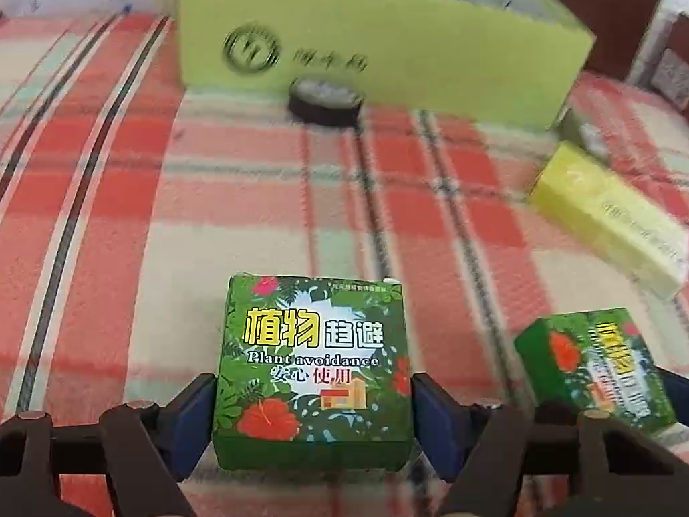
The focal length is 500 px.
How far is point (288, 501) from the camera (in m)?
0.16
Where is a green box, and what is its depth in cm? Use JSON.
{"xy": [315, 372], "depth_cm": 14.6}
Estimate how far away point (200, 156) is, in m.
0.27
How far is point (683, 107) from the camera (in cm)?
43.7
